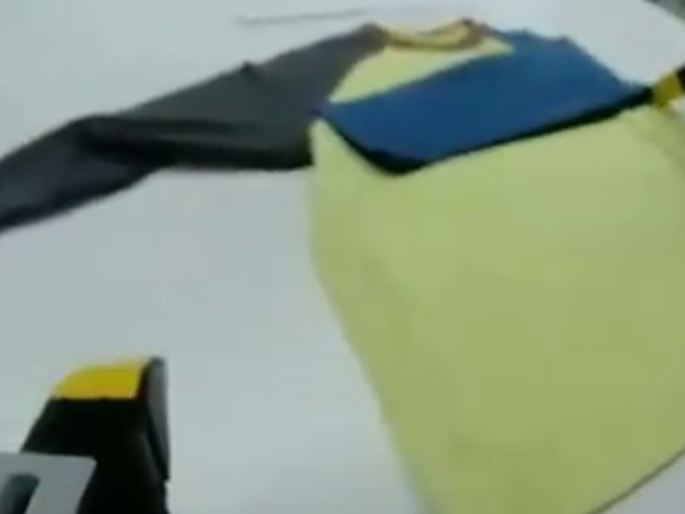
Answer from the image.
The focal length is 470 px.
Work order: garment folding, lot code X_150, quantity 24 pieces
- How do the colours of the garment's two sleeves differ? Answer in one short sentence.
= One sleeve is dark grey and the other is blue.
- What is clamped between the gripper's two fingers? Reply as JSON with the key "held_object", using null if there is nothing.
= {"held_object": null}
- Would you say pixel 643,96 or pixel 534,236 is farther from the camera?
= pixel 643,96
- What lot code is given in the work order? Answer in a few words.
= Lot code X_150
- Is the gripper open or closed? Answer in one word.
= Open
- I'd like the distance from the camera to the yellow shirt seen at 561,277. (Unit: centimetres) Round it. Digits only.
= 23
